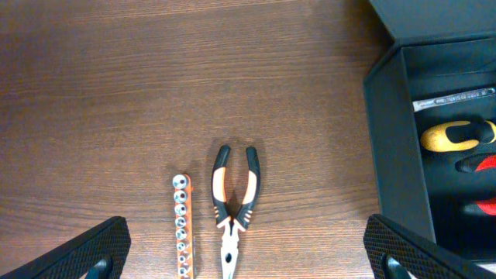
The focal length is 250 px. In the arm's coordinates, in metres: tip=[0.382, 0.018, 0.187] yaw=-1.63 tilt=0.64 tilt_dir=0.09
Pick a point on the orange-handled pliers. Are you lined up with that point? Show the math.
Orange-handled pliers: pixel (235, 223)
Going straight down, the gripper lands at: (265, 200)
Gap right in the picture: about -0.032 m
Gap up in the picture: about -0.024 m
Picture right, in the arm's axes = (cos(yaw), sin(yaw)) = (cos(-1.63), sin(-1.63)) = (-0.059, -0.998)
Picture up, in the arm's axes = (-sin(yaw), cos(yaw)) = (0.998, -0.059)
Move = gap right * picture right + gap up * picture up = -0.032 * (-0.059, -0.998) + (-0.024) * (0.998, -0.059) = (-0.022, 0.033) m
Goal = tip + move = (0.382, 0.018) + (-0.022, 0.033) = (0.360, 0.051) m
Length of the move = sqrt((-0.022)^2 + 0.033^2) = 0.040 m
Lined up (within 0.02 m)? 0.040 >= 0.02, so no
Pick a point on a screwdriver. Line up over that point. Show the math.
Screwdriver: pixel (455, 136)
Going straight down, the gripper lands at: (265, 200)
Gap right in the picture: about 0.191 m
Gap up in the picture: about 0.067 m
Picture right, in the arm's axes = (cos(yaw), sin(yaw)) = (cos(-1.63), sin(-1.63)) = (-0.059, -0.998)
Picture up, in the arm's axes = (-sin(yaw), cos(yaw)) = (0.998, -0.059)
Move = gap right * picture right + gap up * picture up = 0.191 * (-0.059, -0.998) + 0.067 * (0.998, -0.059) = (0.056, -0.195) m
Goal = tip + move = (0.382, 0.018) + (0.056, -0.195) = (0.438, -0.177) m
Length of the move = sqrt(0.056^2 + (-0.195)^2) = 0.203 m
Already lined up (within 0.02 m)? 0.203 >= 0.02, so no
